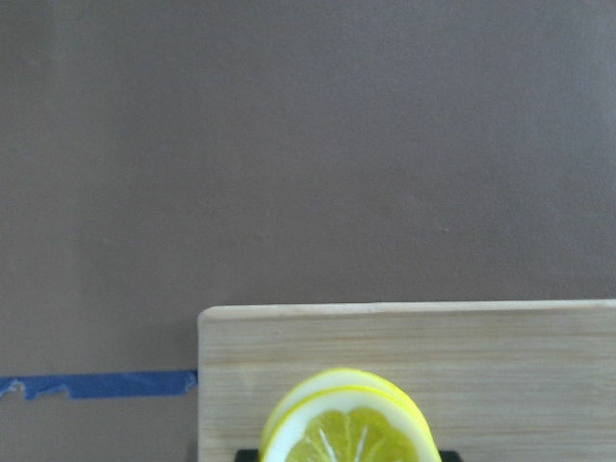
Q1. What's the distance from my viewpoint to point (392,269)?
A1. It's roughly 18.4 cm from the lens.

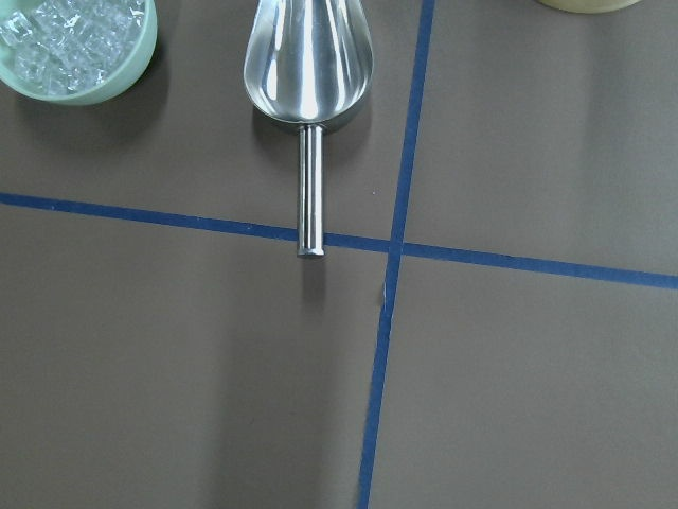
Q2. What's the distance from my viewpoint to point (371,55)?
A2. It's roughly 36.5 cm from the lens.

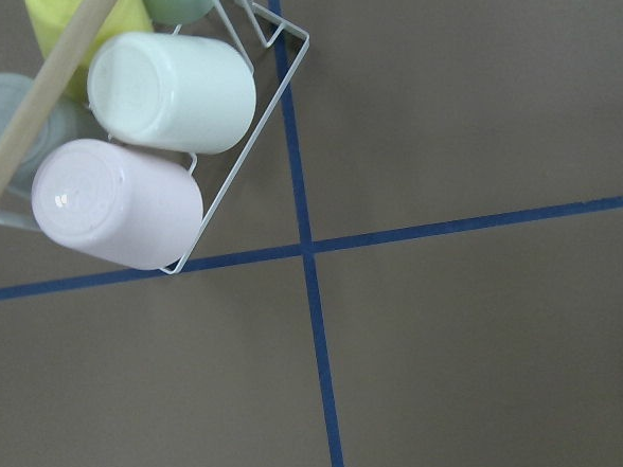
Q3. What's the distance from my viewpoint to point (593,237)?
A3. It's roughly 41.0 cm from the lens.

